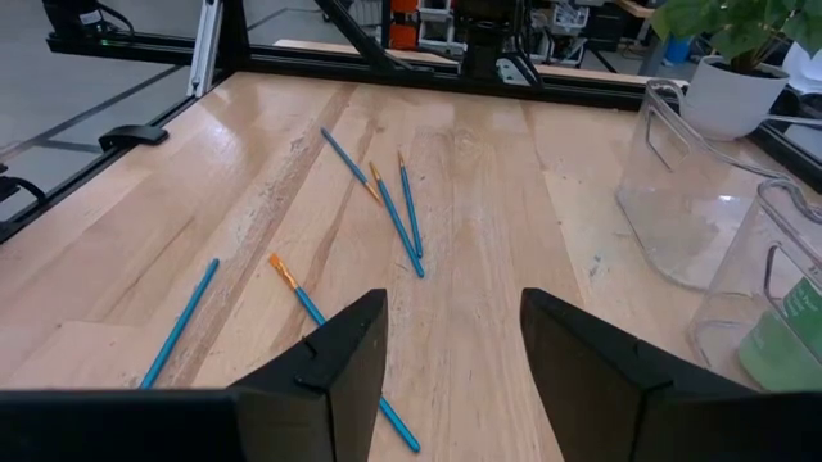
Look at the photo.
Question: how much left or right till im lined up with the thin blue paintbrush at pixel [275, 261]
A. 4.4 inches to the right
B. 4.4 inches to the left
Answer: B

Question: What's the remaining forward stroke to the thin blue paintbrush at pixel [275, 261]?
A. 7.1 inches
B. 3.2 inches
Answer: A

